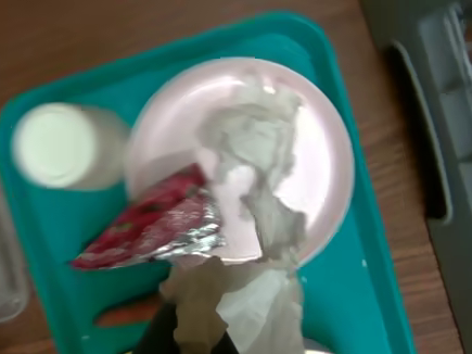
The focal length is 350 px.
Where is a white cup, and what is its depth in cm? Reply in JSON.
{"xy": [61, 147], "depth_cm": 23.2}
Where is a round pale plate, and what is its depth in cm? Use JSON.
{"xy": [321, 152], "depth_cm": 29.6}
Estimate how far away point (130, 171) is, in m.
0.29
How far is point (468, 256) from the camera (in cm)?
27.4
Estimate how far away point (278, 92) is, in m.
0.29
